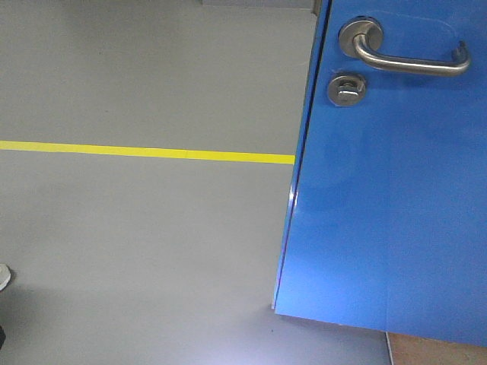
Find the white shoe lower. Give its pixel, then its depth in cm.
(5, 274), 131.7 cm
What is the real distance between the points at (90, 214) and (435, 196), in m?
1.331
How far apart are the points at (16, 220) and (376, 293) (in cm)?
139.9
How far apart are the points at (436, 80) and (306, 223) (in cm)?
40.2
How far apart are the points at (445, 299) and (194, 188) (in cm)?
102.1
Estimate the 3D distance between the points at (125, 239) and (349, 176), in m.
1.066
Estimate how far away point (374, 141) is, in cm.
61.0
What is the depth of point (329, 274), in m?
0.983
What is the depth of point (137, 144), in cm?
182.0
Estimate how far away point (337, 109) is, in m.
0.574
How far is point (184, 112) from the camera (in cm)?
195.5
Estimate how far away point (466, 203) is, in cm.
68.5
